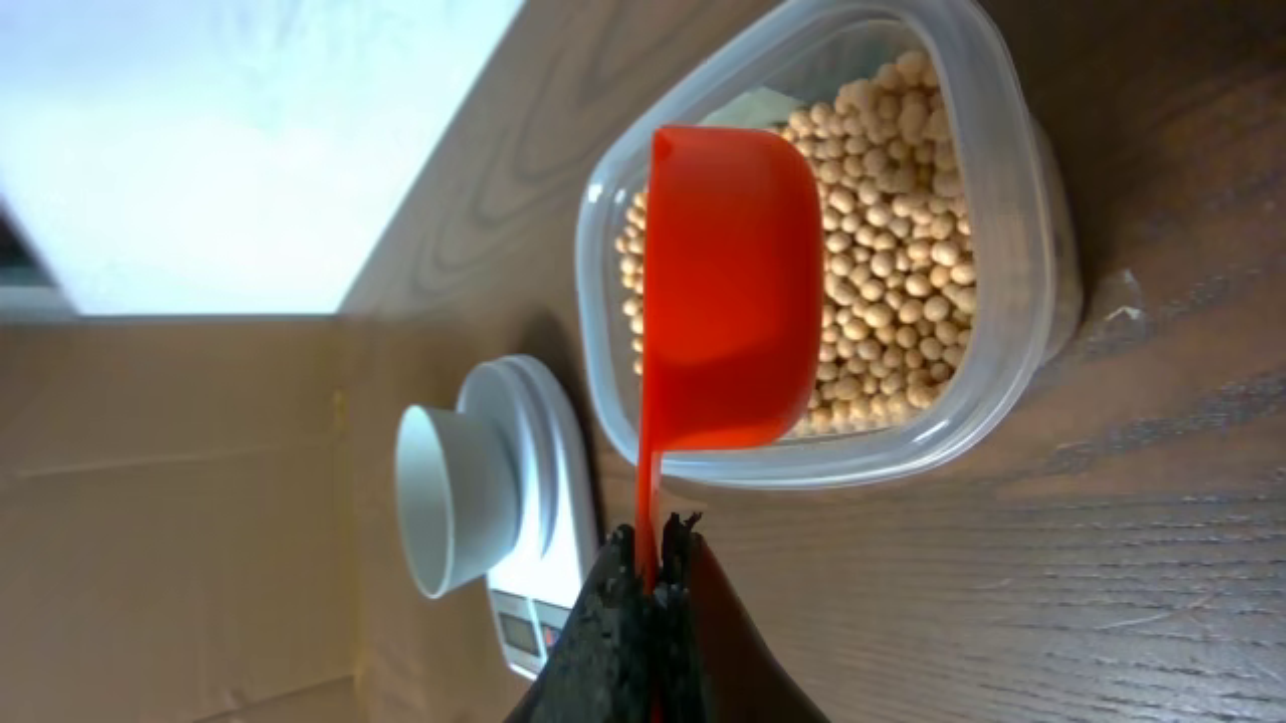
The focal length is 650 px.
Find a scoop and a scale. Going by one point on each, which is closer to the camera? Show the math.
Scoop: at (734, 213), depth ≈ 10.0 cm
Scale: at (511, 392), depth ≈ 40.1 cm
Depths: 10.0 < 40.1
Closer: scoop
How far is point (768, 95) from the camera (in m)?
0.186
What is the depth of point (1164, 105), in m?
0.157
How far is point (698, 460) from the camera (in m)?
0.205
